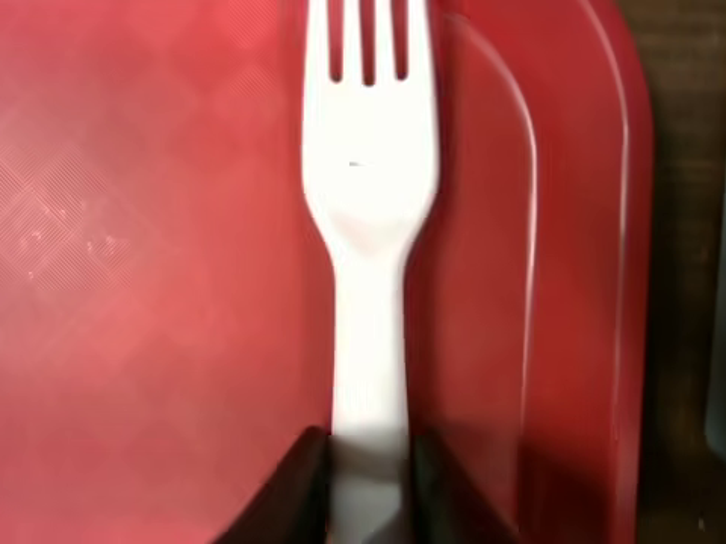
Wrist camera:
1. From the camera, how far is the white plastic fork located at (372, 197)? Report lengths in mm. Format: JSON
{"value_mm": 90}
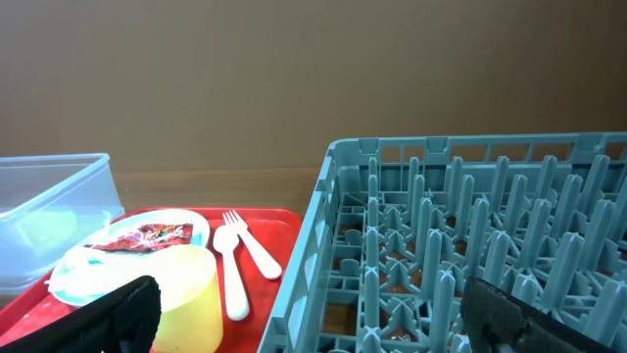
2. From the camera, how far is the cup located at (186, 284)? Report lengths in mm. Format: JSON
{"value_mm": 284}
